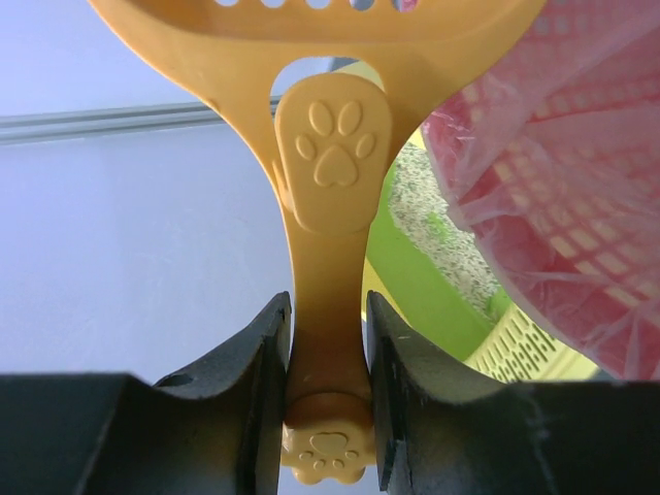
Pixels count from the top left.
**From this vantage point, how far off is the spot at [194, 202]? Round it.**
About 26 in

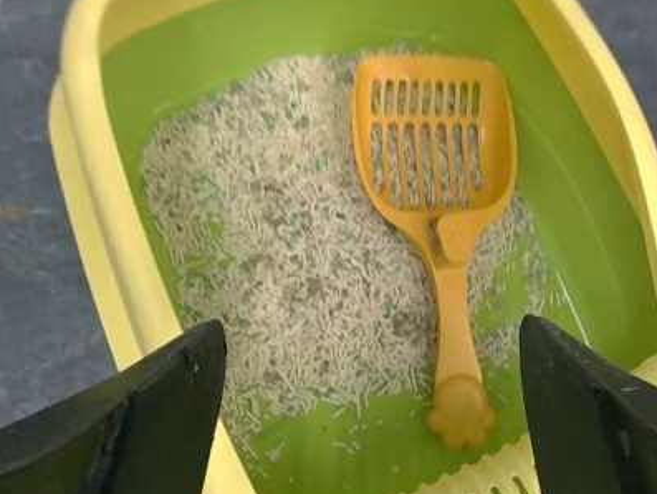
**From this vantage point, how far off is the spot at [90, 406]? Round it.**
About 4 in

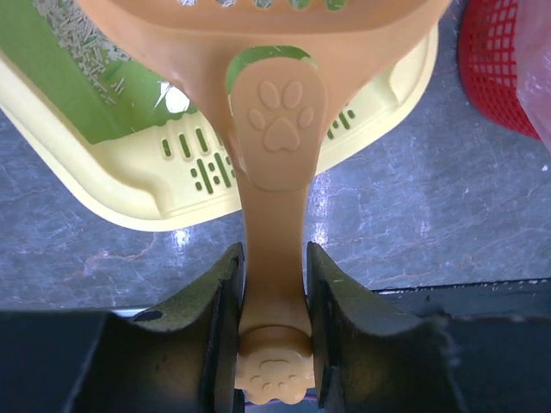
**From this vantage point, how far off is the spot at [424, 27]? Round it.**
About 3 in

